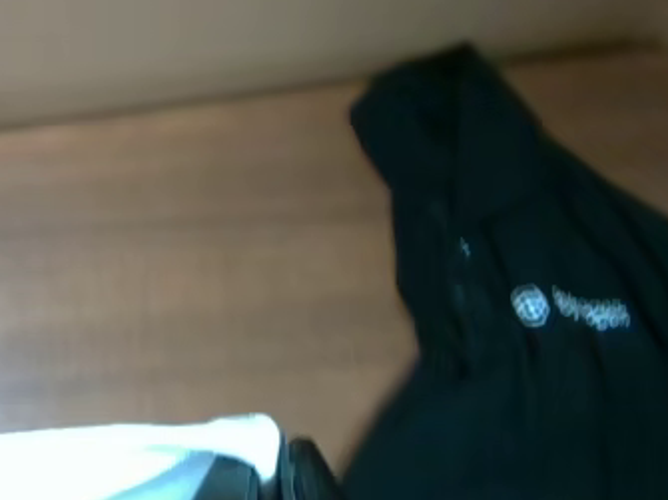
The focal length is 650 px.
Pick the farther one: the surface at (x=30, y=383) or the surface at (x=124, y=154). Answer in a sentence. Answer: Of the surface at (x=30, y=383) and the surface at (x=124, y=154), the one sitting further away is the surface at (x=124, y=154).
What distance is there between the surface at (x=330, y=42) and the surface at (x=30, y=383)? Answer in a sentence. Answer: A straight line from the surface at (x=330, y=42) to the surface at (x=30, y=383) would be 34.8 cm long.
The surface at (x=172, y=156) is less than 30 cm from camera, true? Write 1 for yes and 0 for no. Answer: 0
